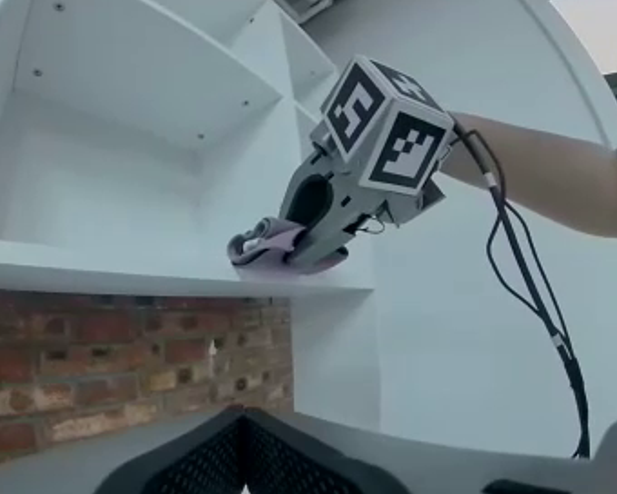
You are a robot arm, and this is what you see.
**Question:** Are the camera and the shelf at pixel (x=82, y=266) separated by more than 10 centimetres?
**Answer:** Yes.

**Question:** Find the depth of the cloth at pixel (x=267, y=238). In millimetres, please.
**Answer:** 262 millimetres.

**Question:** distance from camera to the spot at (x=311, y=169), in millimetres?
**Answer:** 284 millimetres.

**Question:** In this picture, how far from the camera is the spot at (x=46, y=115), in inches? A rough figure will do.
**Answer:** 12 inches.

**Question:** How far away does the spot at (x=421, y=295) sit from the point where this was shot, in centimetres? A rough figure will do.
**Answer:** 88 centimetres.

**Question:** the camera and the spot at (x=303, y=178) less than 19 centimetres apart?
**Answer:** No.

